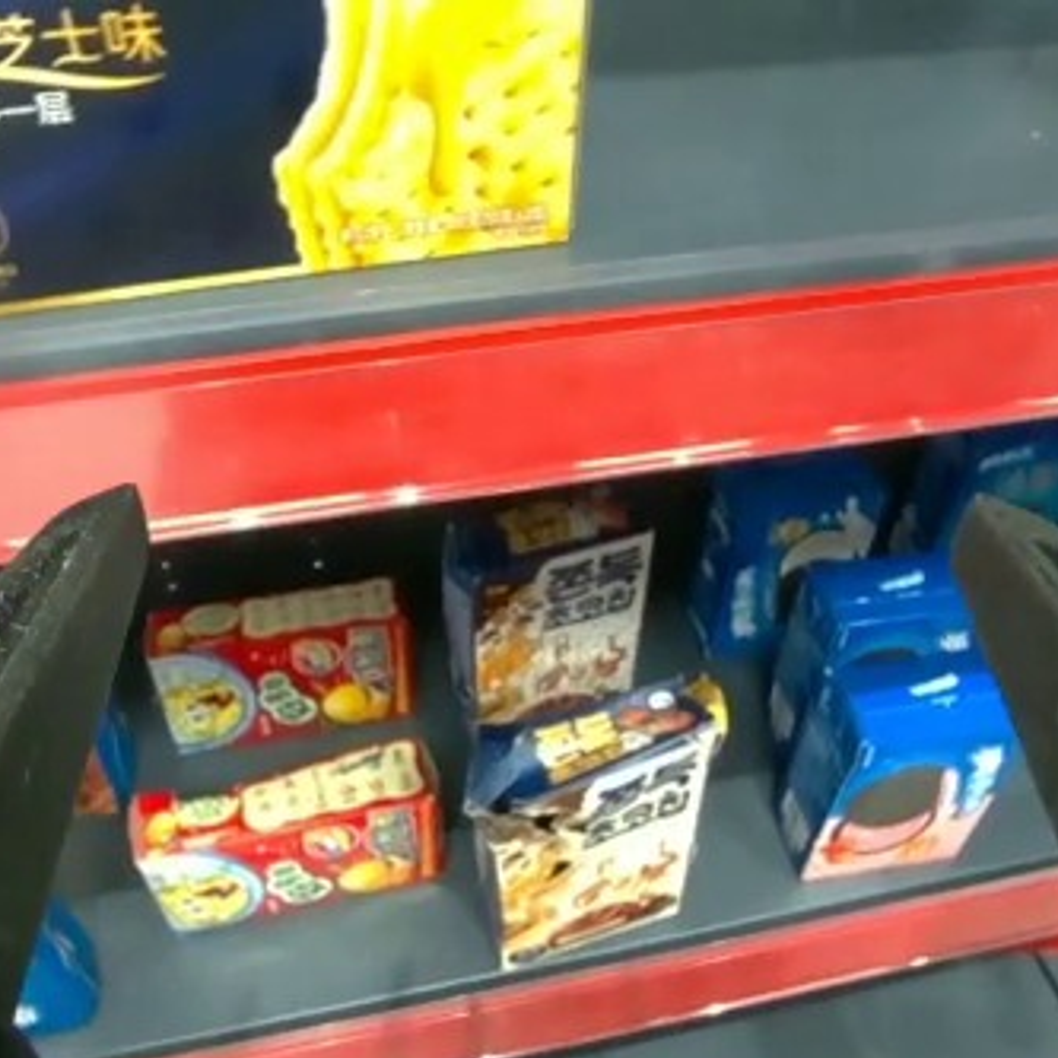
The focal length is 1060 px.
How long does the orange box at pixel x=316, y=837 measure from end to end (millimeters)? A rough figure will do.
About 146 millimetres.
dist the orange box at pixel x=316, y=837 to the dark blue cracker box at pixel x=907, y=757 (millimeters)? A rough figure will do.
About 290 millimetres.
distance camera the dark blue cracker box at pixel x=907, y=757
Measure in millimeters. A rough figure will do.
About 510 millimetres.
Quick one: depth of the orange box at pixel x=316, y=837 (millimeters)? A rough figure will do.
About 526 millimetres.
